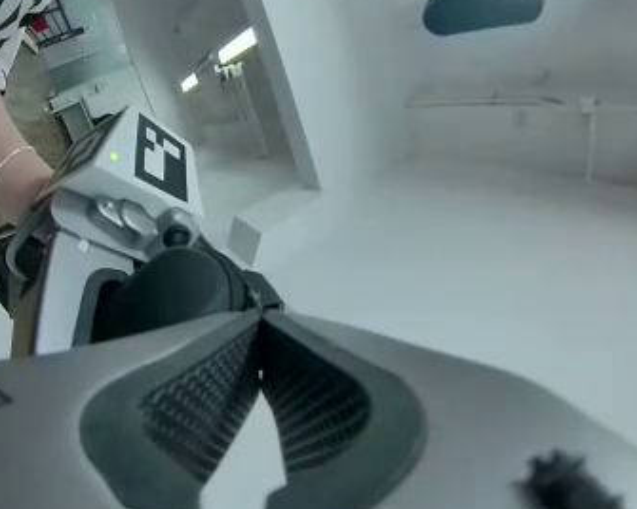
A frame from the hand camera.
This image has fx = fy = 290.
Which is more close to camera, the point at (335, 122) or the point at (56, 386)?
A. the point at (335, 122)
B. the point at (56, 386)

B

Can you tell me whether the point at (238, 217) or the point at (428, 264) is closer to the camera?
A. the point at (428, 264)
B. the point at (238, 217)

A

How far off is the point at (40, 75) from whoever took this picture?
A. 15.82 m
B. 5.17 m
C. 9.04 m
D. 2.96 m

D

From where this photo was taken, how far away is the point at (320, 99)?
A. 0.51 m
B. 1.64 m
C. 0.92 m
D. 2.93 m

B

If I'm looking through this camera, how far away is the point at (392, 52)?
A. 1.87 m
B. 1.09 m

A

How far does the point at (335, 122) sit from the point at (428, 264)?
A. 0.13 m
B. 0.54 m
C. 0.27 m
D. 1.07 m

D

how far is the point at (238, 217) from the point at (392, 52) in real life
A. 3.37 m
B. 1.75 m

B

Can you estimate how far the point at (320, 99) is from the point at (56, 386)?
A. 1.33 m
B. 1.88 m

B

